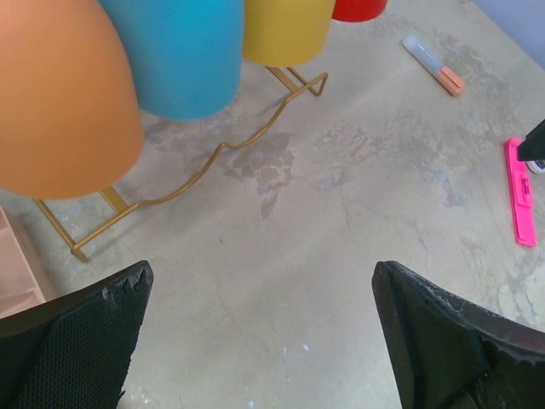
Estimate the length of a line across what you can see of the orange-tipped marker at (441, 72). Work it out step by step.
Actual span ≈ 11.7 cm
Opposite edges: (407, 38), (461, 92)
Span in the image = √((461 - 407)² + (92 - 38)²) = 76 px
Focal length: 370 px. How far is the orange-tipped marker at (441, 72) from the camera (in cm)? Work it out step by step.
Distance from the camera = focal length × actual span / span in the image = 370 × 11.7 / 76 = 57.0 cm
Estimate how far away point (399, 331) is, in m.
0.129
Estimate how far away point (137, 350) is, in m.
0.325
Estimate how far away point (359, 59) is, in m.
0.532
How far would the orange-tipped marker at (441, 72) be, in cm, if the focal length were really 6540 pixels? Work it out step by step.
Distance from the camera = focal length × actual span / span in the image = 6540 × 11.7 / 76 = 1006.8 cm
